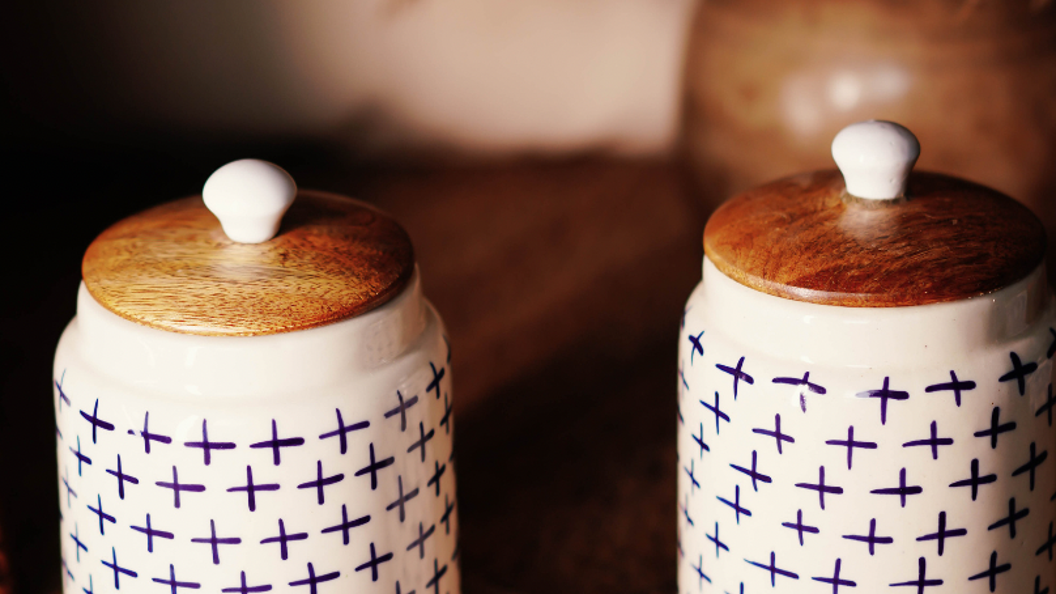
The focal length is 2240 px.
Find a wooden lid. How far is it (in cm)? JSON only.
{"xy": [876, 241], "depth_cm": 52.6}
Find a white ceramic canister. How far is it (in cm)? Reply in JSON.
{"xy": [876, 472], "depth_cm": 52.3}
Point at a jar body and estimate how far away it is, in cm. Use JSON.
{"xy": [262, 556], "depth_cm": 52.6}
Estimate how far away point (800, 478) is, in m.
0.529
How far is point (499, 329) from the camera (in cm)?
78.3
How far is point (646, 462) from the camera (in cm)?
70.6
